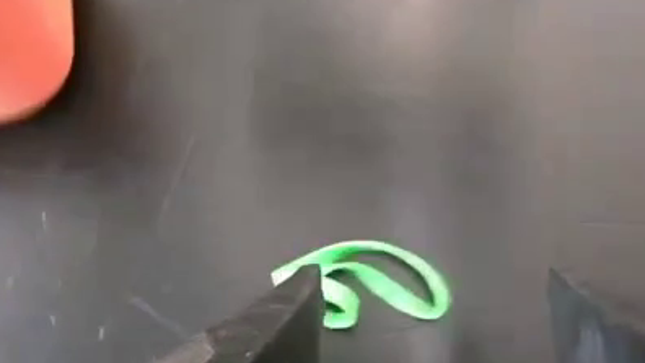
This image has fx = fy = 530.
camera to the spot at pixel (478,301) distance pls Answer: 16.5 cm
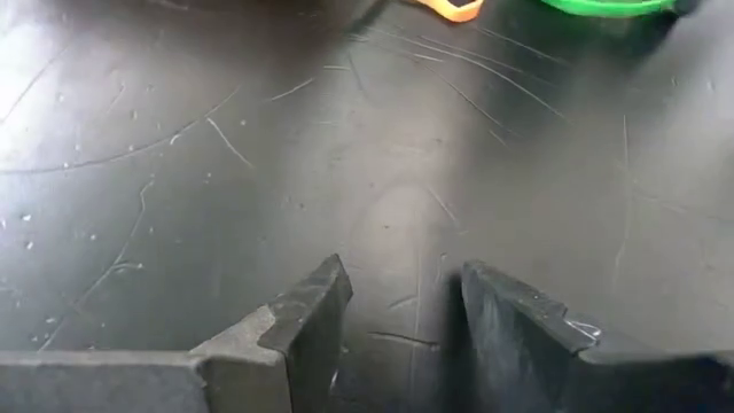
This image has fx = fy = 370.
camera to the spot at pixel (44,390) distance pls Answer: 3.6 cm
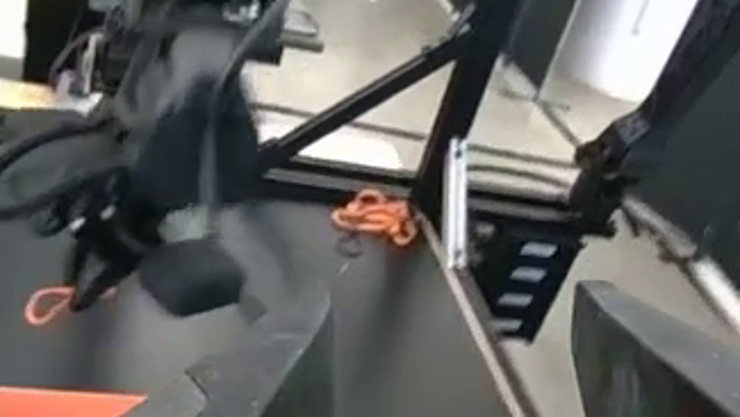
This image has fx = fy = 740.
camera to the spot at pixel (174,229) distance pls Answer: 41.0 cm
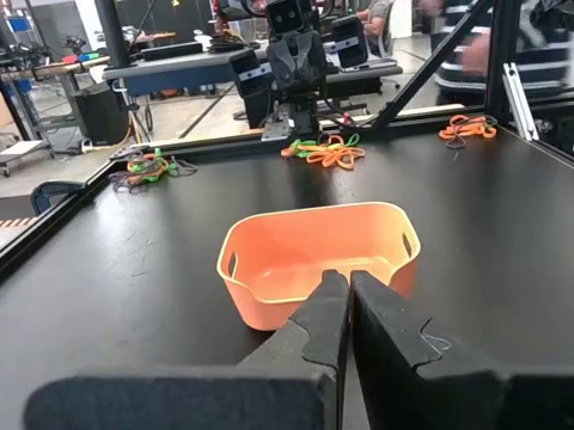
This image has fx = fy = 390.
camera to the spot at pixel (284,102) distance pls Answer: 70.3 cm
